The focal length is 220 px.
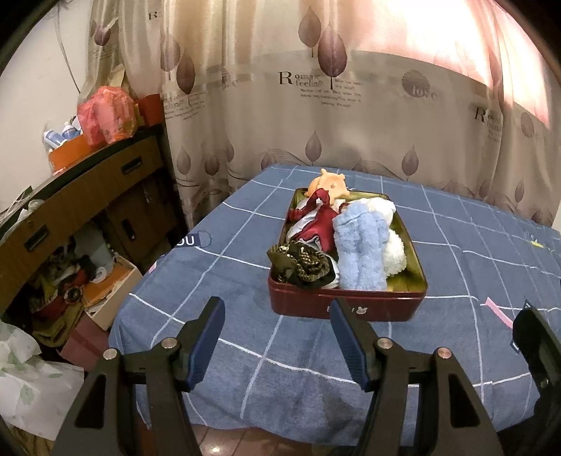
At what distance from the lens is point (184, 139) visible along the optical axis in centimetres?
56.4

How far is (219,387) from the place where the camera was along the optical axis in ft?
0.543

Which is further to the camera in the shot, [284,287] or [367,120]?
[367,120]

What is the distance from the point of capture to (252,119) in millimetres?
556

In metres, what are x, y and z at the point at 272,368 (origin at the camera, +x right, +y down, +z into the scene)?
(-0.004, 0.121, 0.180)

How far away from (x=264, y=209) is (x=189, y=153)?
1.250 ft

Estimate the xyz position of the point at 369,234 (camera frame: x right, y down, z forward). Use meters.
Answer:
(0.101, -0.008, 0.221)

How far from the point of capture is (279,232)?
0.363 meters

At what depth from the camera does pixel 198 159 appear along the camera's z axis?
0.660 meters

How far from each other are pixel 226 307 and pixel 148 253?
2.358 feet

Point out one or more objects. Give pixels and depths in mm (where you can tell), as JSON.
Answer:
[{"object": "light blue fluffy cloth", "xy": [361, 245], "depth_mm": 226}, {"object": "dark patterned cloth", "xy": [301, 266], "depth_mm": 207}, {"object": "red bag", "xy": [105, 116]}, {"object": "blue checked tablecloth", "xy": [217, 280], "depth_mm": 281}, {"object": "leaf-print curtain", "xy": [350, 105], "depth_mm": 449}, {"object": "orange box", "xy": [66, 154]}]

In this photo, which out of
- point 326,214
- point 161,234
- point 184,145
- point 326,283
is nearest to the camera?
point 326,283

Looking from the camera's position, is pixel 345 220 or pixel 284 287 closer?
pixel 284 287

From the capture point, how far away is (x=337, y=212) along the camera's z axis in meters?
0.267

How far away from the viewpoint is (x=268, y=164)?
25.81 inches

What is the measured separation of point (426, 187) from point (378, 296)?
0.471 metres

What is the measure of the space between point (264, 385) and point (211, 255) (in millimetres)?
210

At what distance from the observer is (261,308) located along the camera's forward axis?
0.790 ft
